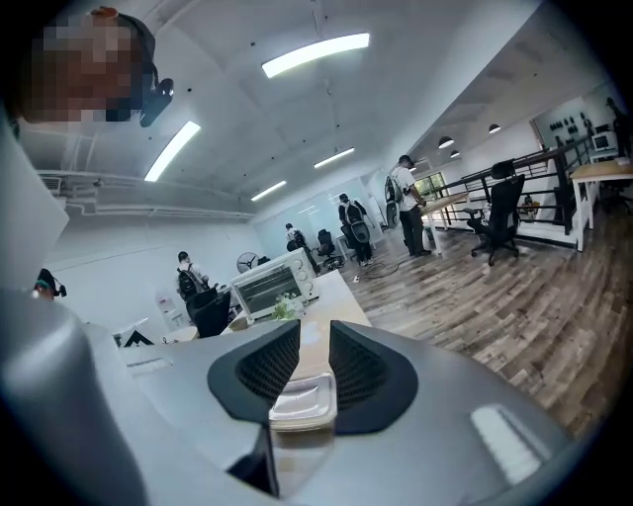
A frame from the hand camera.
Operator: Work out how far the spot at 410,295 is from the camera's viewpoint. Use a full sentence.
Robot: The distance between the camera and the spot at 410,295 comes out to 4.9 feet.
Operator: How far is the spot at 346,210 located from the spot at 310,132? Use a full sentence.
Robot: The estimated distance from the spot at 310,132 to the spot at 346,210 is 8.0 feet.
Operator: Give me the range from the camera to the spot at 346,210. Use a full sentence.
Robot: The spot at 346,210 appears at a camera distance of 11.0 feet.
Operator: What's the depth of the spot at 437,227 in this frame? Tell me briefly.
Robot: The depth of the spot at 437,227 is 10.2 feet.
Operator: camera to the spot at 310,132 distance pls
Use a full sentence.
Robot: The distance between the camera and the spot at 310,132 comes out to 11.6 feet.
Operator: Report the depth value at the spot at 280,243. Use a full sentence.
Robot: From the viewpoint of this photo, the spot at 280,243 is 18.1 feet away.
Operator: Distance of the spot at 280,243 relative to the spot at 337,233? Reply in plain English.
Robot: Straight-line distance, the spot at 337,233 to the spot at 280,243: 7.0 feet.
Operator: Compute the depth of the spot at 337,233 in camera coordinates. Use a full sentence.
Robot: Relative to the camera, the spot at 337,233 sits at a depth of 16.6 feet.
